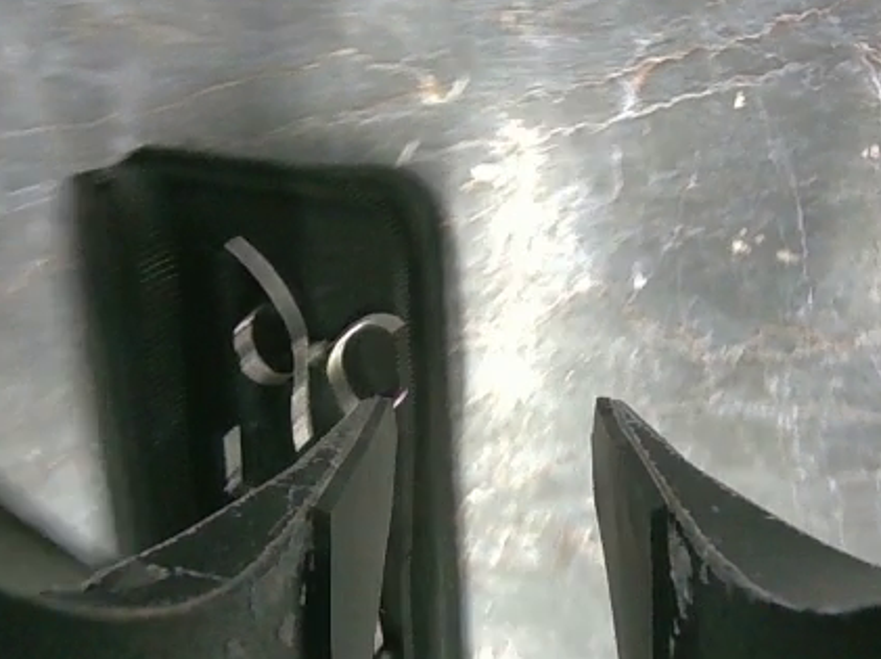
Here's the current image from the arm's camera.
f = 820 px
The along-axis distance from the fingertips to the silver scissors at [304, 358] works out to 6 centimetres.
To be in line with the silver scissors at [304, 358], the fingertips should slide 5 centimetres left.
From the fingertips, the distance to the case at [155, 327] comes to 13 centimetres.
